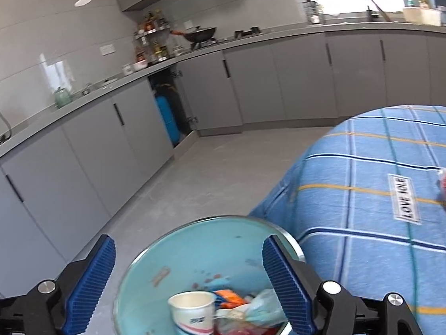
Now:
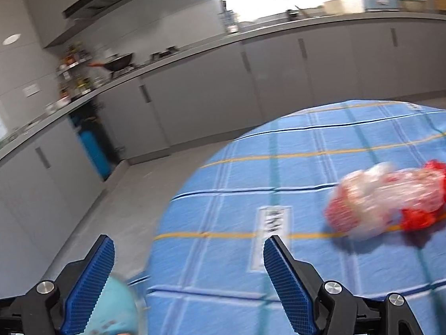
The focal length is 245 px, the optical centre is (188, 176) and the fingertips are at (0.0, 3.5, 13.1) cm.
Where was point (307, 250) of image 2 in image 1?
[429, 211]
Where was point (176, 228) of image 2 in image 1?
[321, 180]
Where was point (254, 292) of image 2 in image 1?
[402, 235]
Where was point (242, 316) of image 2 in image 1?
[398, 252]
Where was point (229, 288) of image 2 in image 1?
[383, 231]
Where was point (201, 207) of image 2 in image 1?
[341, 166]
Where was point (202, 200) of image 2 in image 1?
[339, 161]
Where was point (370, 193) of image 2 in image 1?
out of view
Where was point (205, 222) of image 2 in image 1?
[348, 178]
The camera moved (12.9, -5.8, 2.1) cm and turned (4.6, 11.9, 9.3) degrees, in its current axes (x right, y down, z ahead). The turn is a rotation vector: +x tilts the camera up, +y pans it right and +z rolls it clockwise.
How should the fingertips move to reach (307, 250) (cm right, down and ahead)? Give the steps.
Match in image 1: (429, 211)
Lens distortion: too large to triangulate
Depth: about 20.9 cm
Right of the camera: about 11.5 cm
Down from the camera: about 7.2 cm
Offset = (right, down, depth) - fingertips = (11.5, 7.2, 20.9) - (0.0, 3.5, 13.1) = (11.5, 3.7, 7.8) cm
If I closed now, would that point be between the fingertips? no
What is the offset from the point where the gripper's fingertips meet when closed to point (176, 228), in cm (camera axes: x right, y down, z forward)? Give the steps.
Match in image 1: (321, 180)
Lens distortion: too large to triangulate
Depth: about 30.2 cm
Right of the camera = (x - centre x) * depth / focal length = (176 - 188) * 30.2 / 245 = -1.5 cm
Down from the camera = (y - centre y) * depth / focal length = (228 - 176) * 30.2 / 245 = 6.4 cm
Offset = (right, down, depth) - fingertips = (-1.5, 6.4, 30.2) - (0.0, 3.5, 13.1) = (-1.5, 2.9, 17.1) cm
If I closed now, would that point be between the fingertips? no
